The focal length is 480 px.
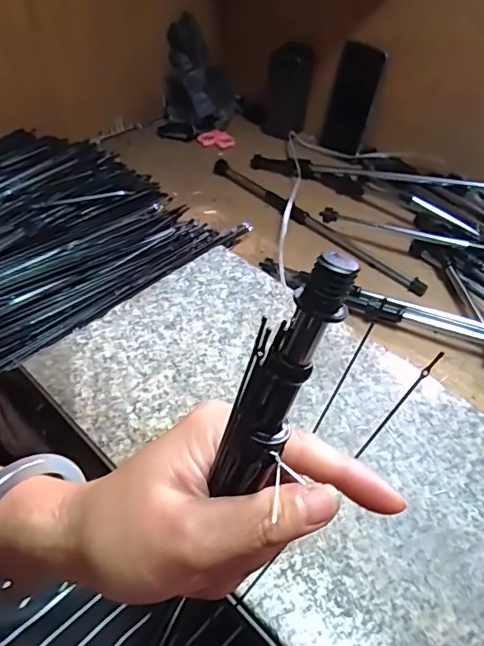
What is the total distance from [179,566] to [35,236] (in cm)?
47.2

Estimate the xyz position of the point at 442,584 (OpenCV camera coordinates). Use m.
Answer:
(0.137, 0.178, 0.329)

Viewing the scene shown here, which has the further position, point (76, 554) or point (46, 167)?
point (46, 167)

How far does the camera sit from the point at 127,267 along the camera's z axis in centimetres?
54.2

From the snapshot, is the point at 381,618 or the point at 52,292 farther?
the point at 52,292

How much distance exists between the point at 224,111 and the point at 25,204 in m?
0.446

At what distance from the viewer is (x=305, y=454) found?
183 millimetres

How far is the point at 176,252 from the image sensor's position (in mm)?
568

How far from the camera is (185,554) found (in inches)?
6.30

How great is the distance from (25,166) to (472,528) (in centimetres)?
61.1

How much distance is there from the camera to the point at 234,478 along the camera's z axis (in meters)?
0.171

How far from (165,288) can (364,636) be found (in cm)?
35.8

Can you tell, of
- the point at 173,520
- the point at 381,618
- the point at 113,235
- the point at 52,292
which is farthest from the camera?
the point at 113,235

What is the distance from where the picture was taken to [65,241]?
0.556 m

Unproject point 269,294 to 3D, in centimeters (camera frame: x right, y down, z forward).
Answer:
(2.9, -3.1, 52.4)

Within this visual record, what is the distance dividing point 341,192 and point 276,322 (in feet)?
0.996

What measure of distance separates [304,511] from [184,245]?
1.456ft

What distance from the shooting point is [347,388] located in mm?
441

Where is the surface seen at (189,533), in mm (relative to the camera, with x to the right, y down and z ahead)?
(-18, 70, 161)

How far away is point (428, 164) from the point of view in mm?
698

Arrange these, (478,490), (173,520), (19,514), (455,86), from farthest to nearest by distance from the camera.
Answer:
1. (455,86)
2. (478,490)
3. (19,514)
4. (173,520)

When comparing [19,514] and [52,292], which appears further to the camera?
[52,292]

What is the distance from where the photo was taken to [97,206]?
0.581 metres
